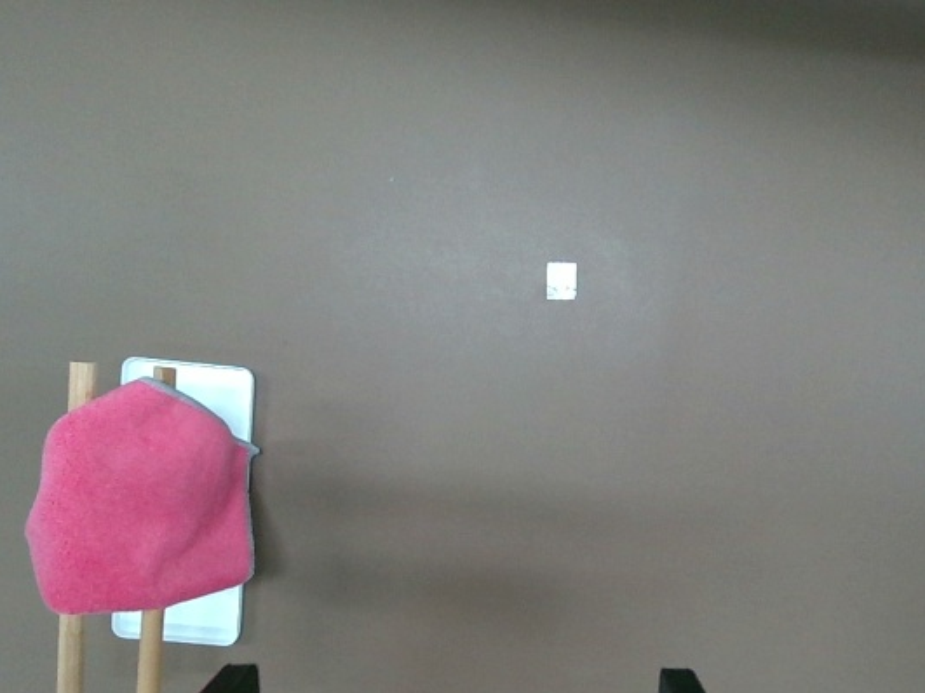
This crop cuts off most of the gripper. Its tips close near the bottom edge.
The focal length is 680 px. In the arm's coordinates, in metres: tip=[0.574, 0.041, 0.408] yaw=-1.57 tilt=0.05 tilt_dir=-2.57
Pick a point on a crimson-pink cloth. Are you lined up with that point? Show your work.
Crimson-pink cloth: at (138, 521)
Spot straight below the gripper: (480, 436)
Error right in the picture ≈ -0.226 m
Error up in the picture ≈ -0.032 m
Picture right, in the arm's axes = (cos(yaw), sin(yaw)) = (cos(-1.57), sin(-1.57)) = (0.001, -1.000)
Picture up, in the arm's axes = (-sin(yaw), cos(yaw)) = (1.000, 0.001)
Move = error right × picture right + error up × picture up = -0.226 × (0.001, -1.000) + (-0.032) × (1.000, 0.001) = (-0.032, 0.226) m
New position = tip + move = (0.574, 0.041) + (-0.032, 0.226) = (0.542, 0.267) m
Length of the move = √((-0.032)² + 0.226²) = 0.228 m
Lined up (within 0.02 m)? 0.228 ≥ 0.02, so no
